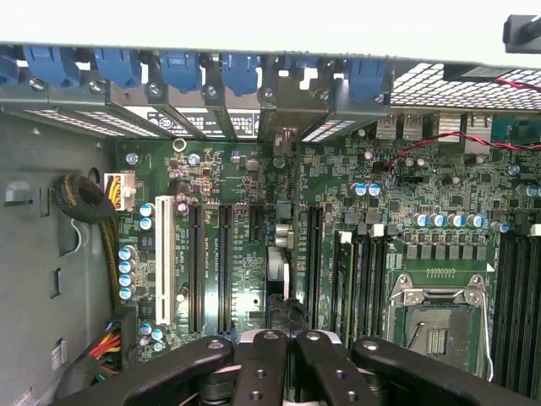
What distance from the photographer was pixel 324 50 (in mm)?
79

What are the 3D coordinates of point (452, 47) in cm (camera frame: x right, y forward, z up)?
(4.5, 8.1, 3.9)

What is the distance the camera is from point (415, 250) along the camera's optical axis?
0.233m

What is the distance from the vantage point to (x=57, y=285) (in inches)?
6.81

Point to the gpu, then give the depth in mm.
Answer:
(280, 280), 169 mm

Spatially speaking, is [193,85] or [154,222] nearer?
[193,85]

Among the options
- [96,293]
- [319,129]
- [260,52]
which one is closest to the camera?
[260,52]

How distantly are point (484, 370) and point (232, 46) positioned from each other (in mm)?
291

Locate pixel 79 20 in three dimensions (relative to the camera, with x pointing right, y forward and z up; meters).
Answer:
(-0.043, 0.075, 0.042)

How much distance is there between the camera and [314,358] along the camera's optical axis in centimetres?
9.4

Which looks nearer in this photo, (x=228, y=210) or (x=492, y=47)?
(x=492, y=47)

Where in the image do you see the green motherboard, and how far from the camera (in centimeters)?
(245, 212), 23.2 centimeters

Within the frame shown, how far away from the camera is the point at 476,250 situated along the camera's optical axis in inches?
9.39

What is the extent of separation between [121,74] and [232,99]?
0.037 metres

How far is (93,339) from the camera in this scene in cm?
21.0

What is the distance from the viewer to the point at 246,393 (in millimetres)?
74

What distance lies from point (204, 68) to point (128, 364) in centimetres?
19.8

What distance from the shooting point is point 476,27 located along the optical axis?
8.1 centimetres

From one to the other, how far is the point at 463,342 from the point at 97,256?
0.881 feet
